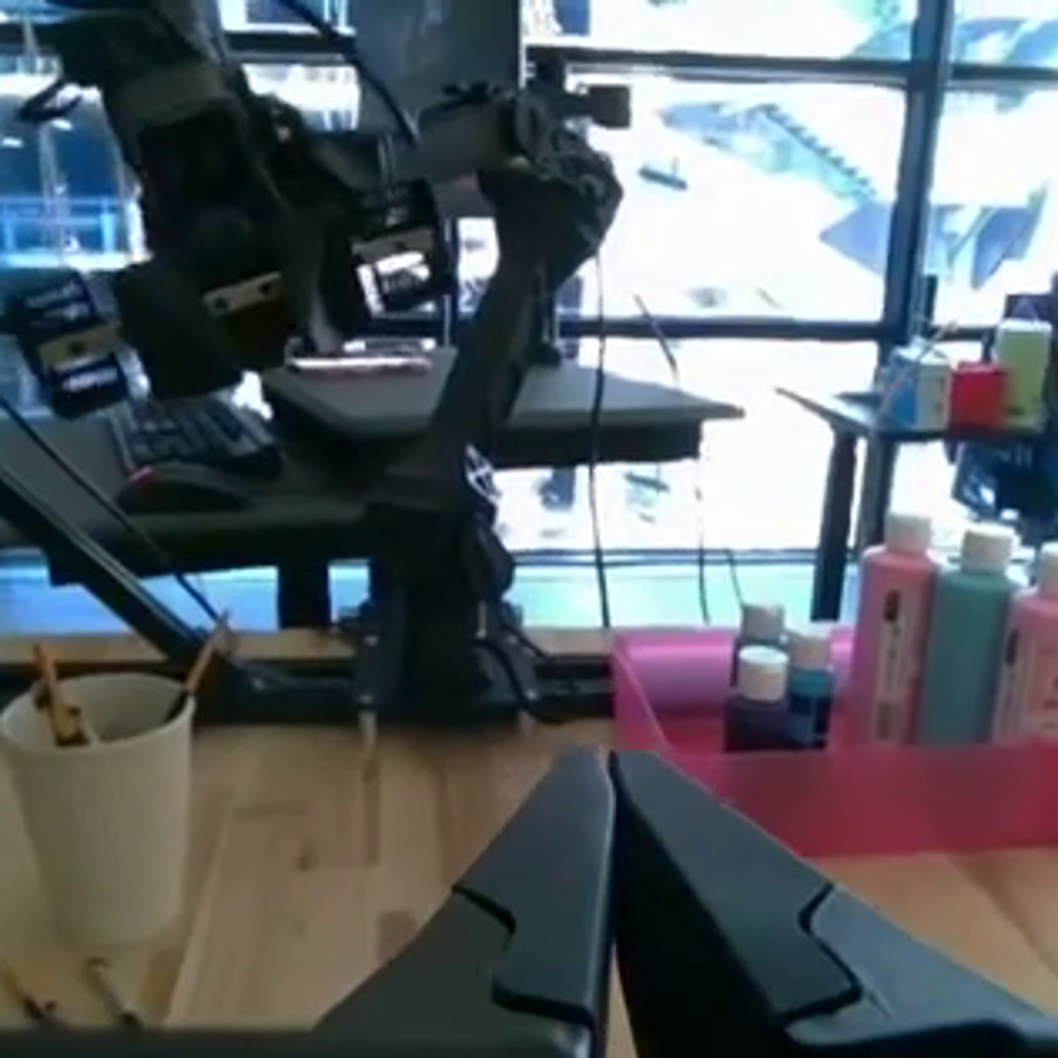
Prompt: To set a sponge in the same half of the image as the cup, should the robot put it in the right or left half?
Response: left

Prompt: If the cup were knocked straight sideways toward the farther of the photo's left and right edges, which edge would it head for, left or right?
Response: right

